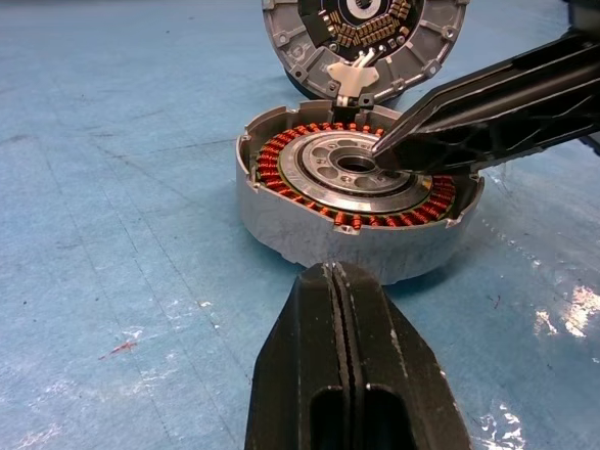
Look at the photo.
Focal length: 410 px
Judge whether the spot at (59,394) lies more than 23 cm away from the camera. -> no
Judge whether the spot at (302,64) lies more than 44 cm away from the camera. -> no
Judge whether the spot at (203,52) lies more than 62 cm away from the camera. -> no
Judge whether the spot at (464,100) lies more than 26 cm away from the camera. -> no
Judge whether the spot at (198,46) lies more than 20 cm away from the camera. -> yes
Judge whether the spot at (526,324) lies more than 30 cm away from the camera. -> no
